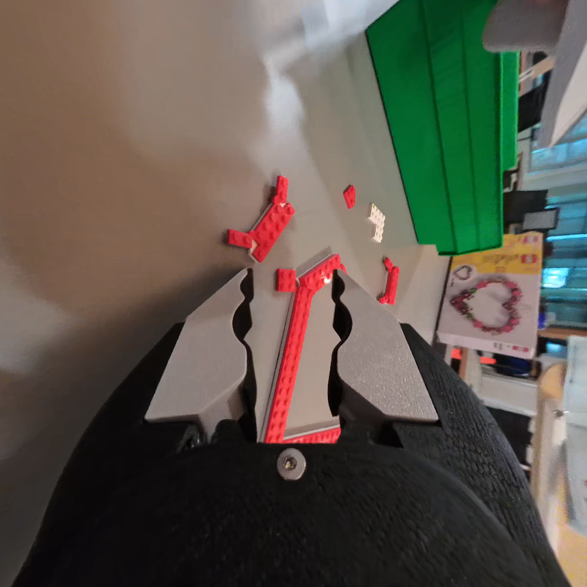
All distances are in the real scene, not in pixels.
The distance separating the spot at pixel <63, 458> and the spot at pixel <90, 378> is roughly 3 cm.
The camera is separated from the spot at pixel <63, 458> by 10 cm.
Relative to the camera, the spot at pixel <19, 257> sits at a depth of 9 cm.
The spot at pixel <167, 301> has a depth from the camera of 12 cm.
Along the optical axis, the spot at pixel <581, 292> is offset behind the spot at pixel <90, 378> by 483 cm.
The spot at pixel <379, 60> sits 25 cm from the camera.
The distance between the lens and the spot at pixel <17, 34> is 8 cm.
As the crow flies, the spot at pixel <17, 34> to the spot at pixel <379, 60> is 28 cm.
